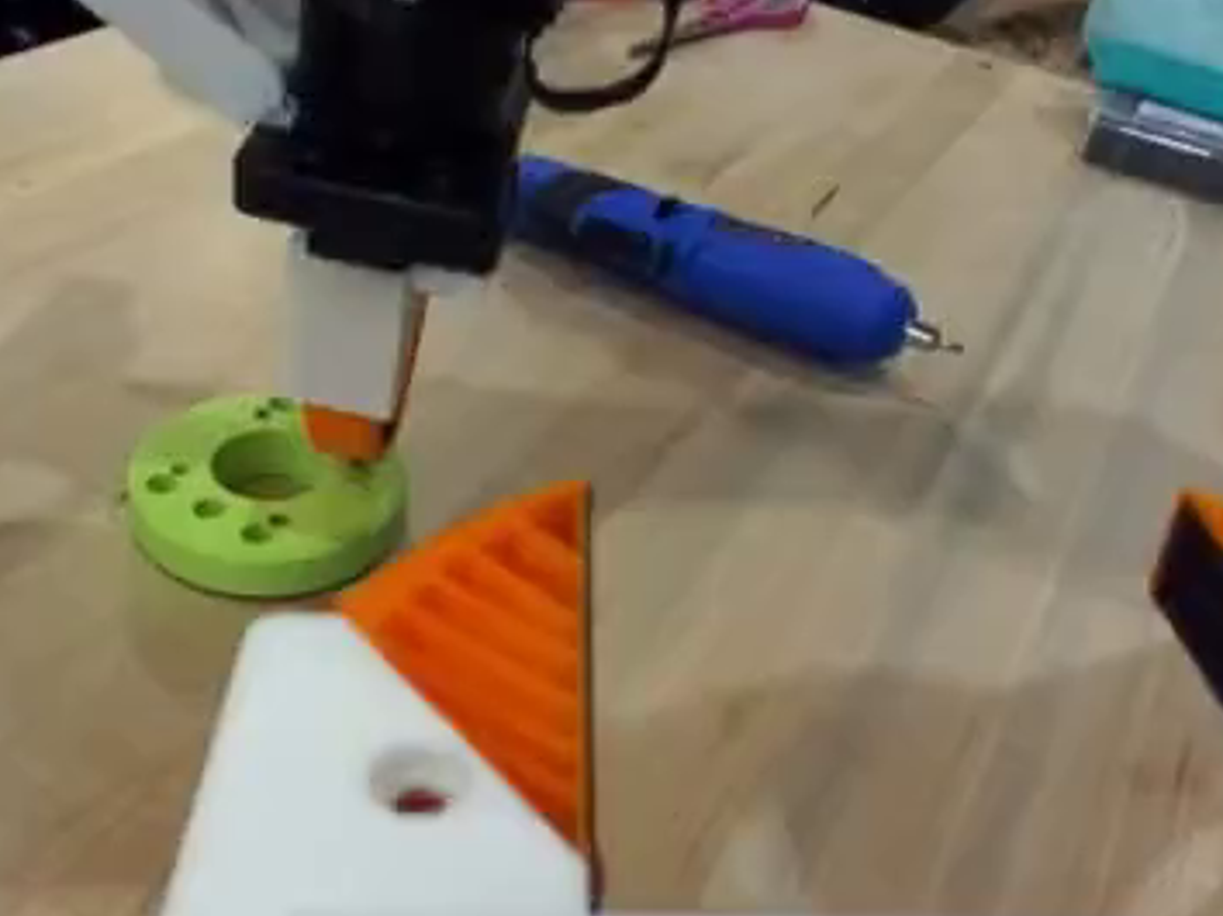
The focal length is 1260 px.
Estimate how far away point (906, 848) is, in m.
0.35
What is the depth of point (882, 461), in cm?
49.3
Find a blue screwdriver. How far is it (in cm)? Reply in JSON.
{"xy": [792, 292], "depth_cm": 52.4}
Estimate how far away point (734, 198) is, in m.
0.67
